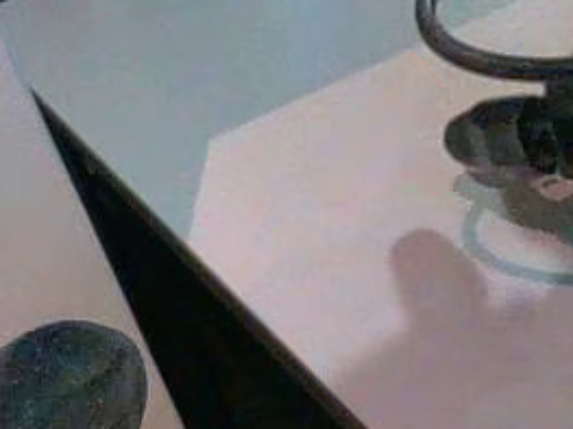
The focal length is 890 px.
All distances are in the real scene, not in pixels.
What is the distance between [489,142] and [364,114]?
0.12 meters

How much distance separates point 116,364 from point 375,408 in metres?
0.20

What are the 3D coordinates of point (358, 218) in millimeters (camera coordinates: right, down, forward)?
(30, 3, 370)

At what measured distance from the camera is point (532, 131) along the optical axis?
30.4cm

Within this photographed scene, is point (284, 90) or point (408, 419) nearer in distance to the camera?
point (408, 419)

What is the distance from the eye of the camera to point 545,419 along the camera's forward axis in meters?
0.26

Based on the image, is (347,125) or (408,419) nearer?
(408,419)

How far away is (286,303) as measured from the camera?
33.5 cm

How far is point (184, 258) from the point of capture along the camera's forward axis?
390mm

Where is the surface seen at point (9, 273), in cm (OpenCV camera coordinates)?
(-8.4, 1.8, 27.1)

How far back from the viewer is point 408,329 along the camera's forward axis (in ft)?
1.01

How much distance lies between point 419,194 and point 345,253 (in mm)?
46

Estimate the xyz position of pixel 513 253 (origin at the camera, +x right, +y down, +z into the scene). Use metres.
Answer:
(0.084, 0.015, 0.327)

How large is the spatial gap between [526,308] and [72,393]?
0.24 m

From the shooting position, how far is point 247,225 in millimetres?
387

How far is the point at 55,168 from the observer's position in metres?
0.27

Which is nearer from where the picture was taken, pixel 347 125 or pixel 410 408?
pixel 410 408

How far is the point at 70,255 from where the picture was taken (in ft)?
0.92

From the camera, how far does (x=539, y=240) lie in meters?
0.33

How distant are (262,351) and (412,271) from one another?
0.07 m
